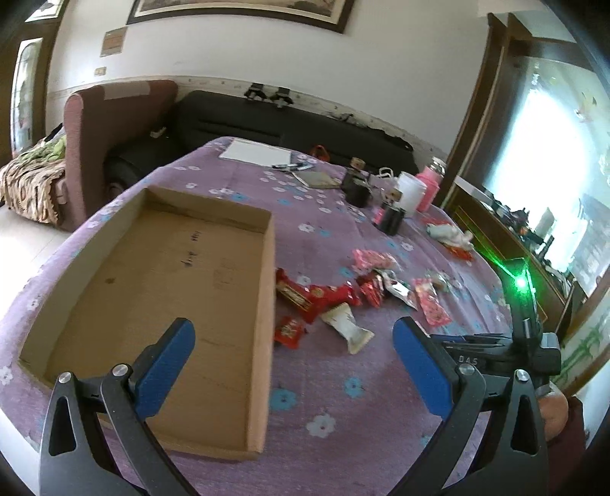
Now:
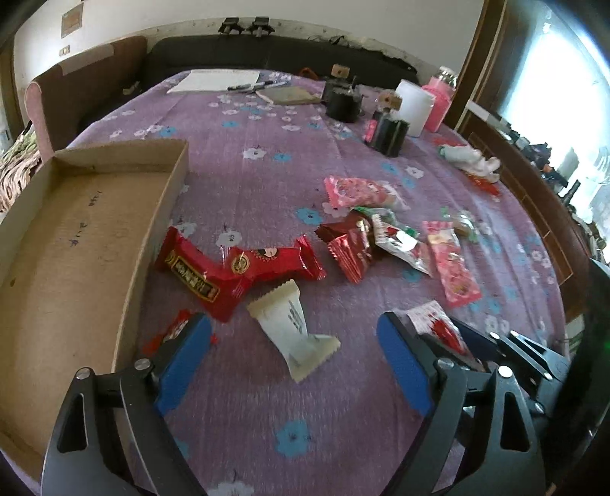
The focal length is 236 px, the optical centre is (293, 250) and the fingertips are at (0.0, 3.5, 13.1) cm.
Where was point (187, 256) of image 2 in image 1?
[290, 285]
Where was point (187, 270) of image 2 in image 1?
[292, 292]
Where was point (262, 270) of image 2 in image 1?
[330, 296]
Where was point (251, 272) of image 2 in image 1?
[324, 297]
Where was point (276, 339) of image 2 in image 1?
[342, 330]
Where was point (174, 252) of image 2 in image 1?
[282, 282]
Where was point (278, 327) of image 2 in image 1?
[342, 324]
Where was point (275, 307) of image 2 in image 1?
[339, 315]
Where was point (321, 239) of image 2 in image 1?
[357, 284]
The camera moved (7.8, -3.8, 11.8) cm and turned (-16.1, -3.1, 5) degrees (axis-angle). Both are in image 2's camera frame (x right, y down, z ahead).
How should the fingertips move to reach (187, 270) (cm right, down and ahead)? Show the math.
Same point in image 1: (292, 292)
Lens distortion: small
With the camera's turn undone = (292, 292) rotated by (16.1, 3.1, -5) degrees = (306, 225)
Shift in x = 306 - 187 = 119 px
Pixels from centre = 306 - 293 = 13 px
Depth = (focal length × move right - pixels from centre × move ahead) / shift = (236 × 7.8 - 13 × 11.8) / 119 = (1840.8 - 153.4) / 119 = 1687.4 / 119 = 14.2 cm
Right of the camera ≈ -6.9 cm
Down from the camera ≈ 1.3 cm
From the fingertips = (right, down, depth) - fingertips = (-6.9, 1.3, 14.2) - (0.0, 3.5, 13.1) = (-6.9, -2.2, 1.1) cm
Is that point where the fingertips would close? no
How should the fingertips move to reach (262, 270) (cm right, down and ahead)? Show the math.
Same point in image 1: (330, 296)
Lens distortion: small
With the camera's turn undone = (330, 296) rotated by (16.1, 3.1, -5) degrees = (344, 225)
Shift in x = 344 - 262 = 82 px
Pixels from centre = 344 - 293 = 51 px
Depth = (focal length × move right - pixels from centre × move ahead) / shift = (236 × 7.8 - 51 × 11.8) / 82 = (1840.8 - 601.8) / 82 = 1239 / 82 = 15.1 cm
Right of the camera = (x - centre x) × depth / focal length = (262 - 293) × 15.1 / 236 = -2.0 cm
Down from the camera = (y - centre y) × depth / focal length = (270 - 250) × 15.1 / 236 = 1.3 cm
From the fingertips = (right, down, depth) - fingertips = (-2.0, 1.3, 15.1) - (0.0, 3.5, 13.1) = (-2.0, -2.2, 2.0) cm
Is that point where the fingertips would close? no
